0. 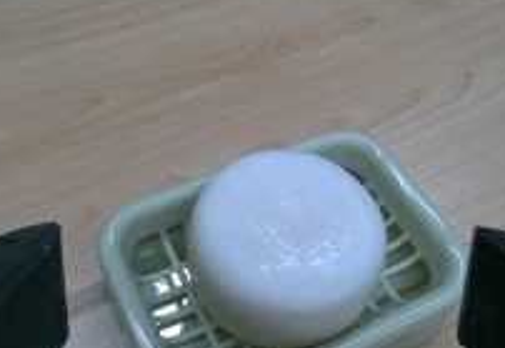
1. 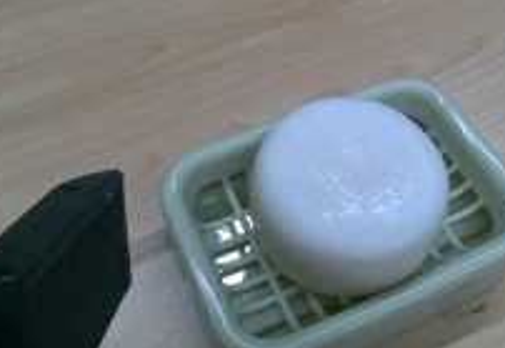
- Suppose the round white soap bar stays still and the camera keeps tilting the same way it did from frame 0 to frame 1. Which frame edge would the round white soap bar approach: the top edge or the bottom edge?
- The top edge
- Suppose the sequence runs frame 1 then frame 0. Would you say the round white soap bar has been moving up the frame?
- No
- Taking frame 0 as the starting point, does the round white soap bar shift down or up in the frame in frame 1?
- Up
